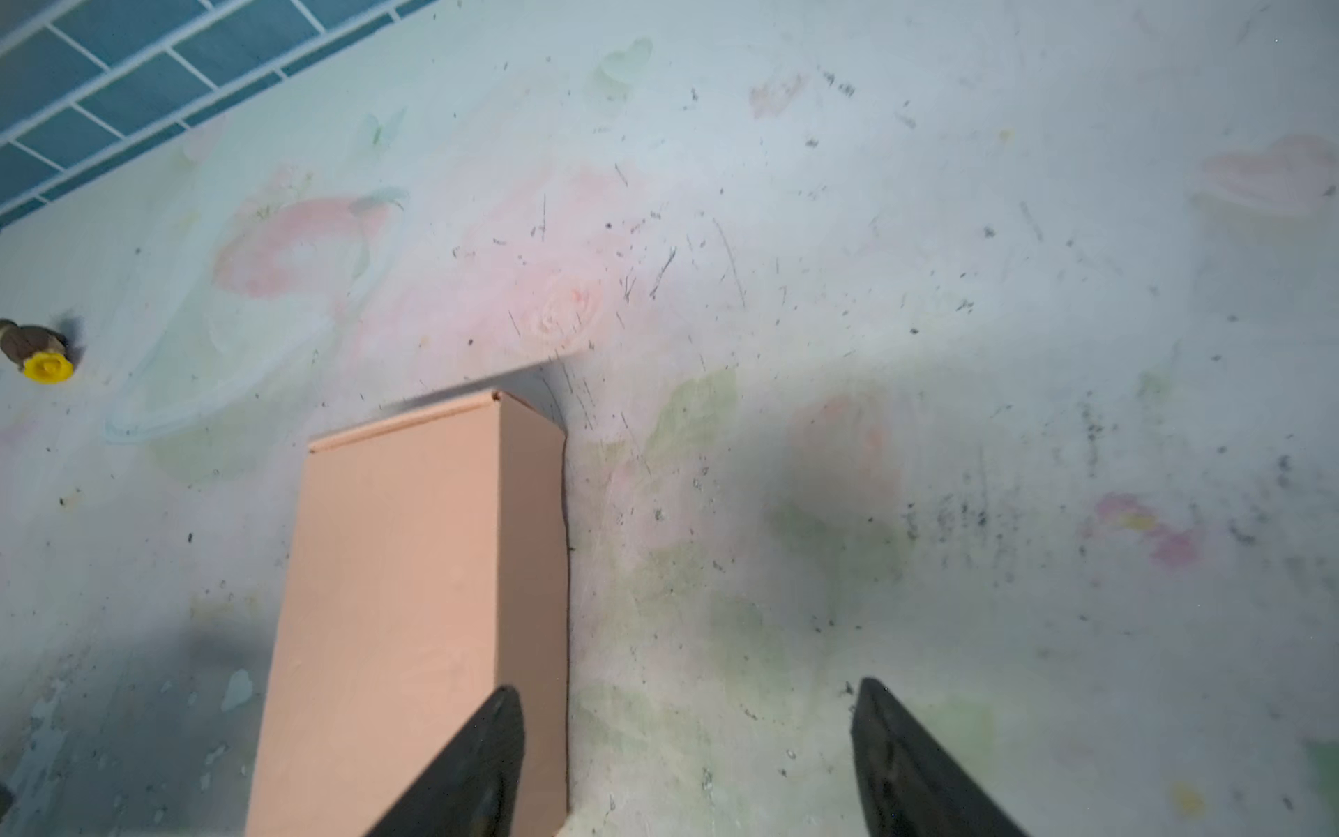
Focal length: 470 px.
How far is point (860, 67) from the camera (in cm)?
23.6
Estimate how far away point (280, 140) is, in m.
0.384
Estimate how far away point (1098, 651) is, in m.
0.145
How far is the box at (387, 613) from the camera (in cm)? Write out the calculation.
Actual size ≈ 11.3 cm
Edge pixels: (281, 613), (567, 614)
Size in pixels = √((567 − 281)² + (614 − 613)²) = 286 px
Distance = focal length × actual size ÷ size in pixels = 470 × 11.3 ÷ 286 = 18.6 cm
